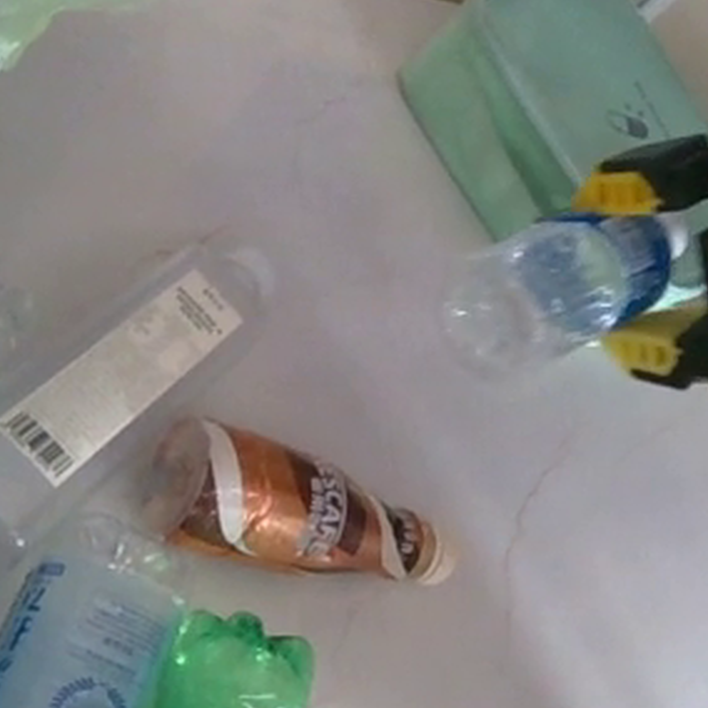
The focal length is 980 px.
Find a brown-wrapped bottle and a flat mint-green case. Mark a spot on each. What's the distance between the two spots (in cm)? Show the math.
Brown-wrapped bottle: at (305, 517), depth ≈ 43.2 cm
Flat mint-green case: at (554, 81), depth ≈ 66.3 cm
Gap in the image plane ≈ 30.2 cm
Depth gap = 66.3 − 43.2 = 23.1 cm
Distance = √(gap in the image plane² + depth gap²) = √(30.2² + 23.1²) = 38.0 cm
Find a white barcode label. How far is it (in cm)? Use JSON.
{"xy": [128, 352], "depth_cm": 40.9}
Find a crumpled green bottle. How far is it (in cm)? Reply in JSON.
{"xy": [215, 694], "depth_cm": 37.8}
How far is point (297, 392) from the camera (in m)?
0.53
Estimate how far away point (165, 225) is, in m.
0.52
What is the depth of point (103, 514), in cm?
38.5
